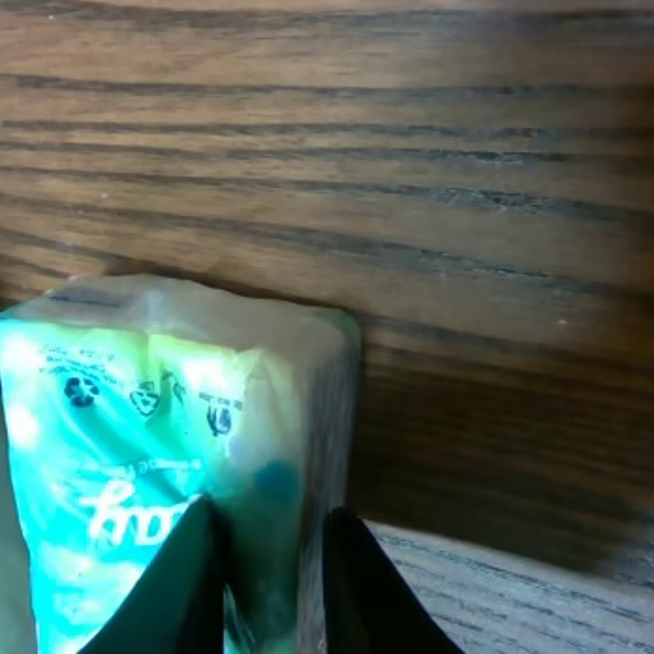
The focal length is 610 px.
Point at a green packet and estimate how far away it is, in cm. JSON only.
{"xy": [177, 382], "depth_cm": 8.4}
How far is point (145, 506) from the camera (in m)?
0.090
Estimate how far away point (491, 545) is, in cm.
9.5
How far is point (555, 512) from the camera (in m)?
0.089
